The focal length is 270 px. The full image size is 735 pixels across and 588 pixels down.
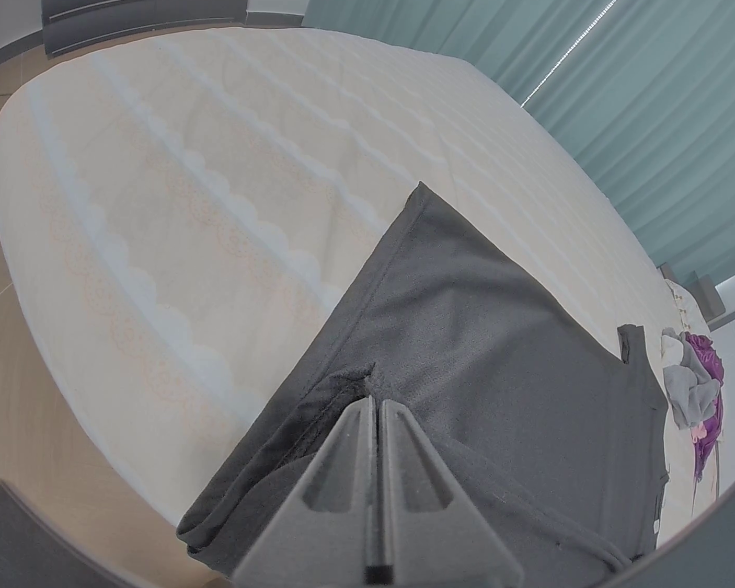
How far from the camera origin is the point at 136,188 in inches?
5.35

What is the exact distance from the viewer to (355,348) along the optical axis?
6.19 inches

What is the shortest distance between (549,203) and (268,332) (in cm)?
50.8

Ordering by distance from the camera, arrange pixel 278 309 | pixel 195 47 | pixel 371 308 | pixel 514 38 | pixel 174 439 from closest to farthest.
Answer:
pixel 174 439
pixel 278 309
pixel 371 308
pixel 195 47
pixel 514 38

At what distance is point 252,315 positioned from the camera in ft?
0.465

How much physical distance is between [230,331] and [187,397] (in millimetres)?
39

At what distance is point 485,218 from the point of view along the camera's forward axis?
0.281 meters

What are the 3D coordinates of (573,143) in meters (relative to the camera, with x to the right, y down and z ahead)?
(1.082, -0.767, 1.059)

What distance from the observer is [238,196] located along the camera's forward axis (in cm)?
16.7

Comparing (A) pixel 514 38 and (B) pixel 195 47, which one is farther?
(A) pixel 514 38

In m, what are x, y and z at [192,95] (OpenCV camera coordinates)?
(-0.164, -0.176, 0.184)

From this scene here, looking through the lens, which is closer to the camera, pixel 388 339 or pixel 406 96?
pixel 388 339

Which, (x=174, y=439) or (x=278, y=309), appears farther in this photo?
(x=278, y=309)

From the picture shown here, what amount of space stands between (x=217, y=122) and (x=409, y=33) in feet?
5.759

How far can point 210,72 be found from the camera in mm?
205

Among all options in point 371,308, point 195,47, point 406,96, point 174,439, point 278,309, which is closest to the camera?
point 174,439

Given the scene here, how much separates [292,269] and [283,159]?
102 mm

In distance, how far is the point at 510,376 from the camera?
19.2cm

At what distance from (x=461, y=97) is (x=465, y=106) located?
62 mm

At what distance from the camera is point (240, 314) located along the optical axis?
0.139m

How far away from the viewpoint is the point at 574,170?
765 mm

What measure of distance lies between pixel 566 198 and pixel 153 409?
0.734 metres

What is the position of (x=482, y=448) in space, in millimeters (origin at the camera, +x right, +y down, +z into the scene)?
(73, 102, 156)
